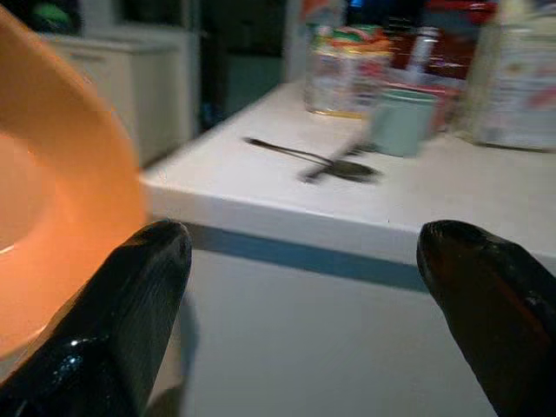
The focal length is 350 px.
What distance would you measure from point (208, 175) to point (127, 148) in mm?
113

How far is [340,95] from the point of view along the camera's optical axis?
0.663m

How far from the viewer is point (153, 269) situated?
0.073 m

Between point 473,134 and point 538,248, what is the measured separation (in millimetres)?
330

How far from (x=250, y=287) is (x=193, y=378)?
0.182 metres

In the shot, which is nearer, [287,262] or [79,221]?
[79,221]

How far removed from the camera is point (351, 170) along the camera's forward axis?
396 millimetres

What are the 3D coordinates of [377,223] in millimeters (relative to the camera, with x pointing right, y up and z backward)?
(85, -16, -303)

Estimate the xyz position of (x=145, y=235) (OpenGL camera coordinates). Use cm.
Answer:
(-3.2, -0.7, -8.5)

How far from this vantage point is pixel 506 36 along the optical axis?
50.9 centimetres

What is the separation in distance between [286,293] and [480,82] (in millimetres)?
472

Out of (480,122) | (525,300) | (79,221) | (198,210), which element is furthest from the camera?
(480,122)

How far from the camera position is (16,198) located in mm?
247

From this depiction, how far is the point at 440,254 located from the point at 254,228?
0.786ft

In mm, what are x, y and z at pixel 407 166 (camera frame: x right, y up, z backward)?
(163, 49, -446)

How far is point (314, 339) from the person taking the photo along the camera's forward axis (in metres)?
0.383

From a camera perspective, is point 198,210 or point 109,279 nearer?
point 109,279

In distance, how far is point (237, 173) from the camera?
0.359 metres

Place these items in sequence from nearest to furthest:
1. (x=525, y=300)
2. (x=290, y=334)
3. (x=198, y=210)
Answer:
(x=525, y=300) → (x=198, y=210) → (x=290, y=334)

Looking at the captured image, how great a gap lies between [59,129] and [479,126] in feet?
1.883

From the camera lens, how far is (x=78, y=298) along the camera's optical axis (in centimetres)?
6.4

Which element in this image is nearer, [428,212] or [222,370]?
[428,212]

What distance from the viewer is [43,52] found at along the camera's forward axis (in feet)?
0.676
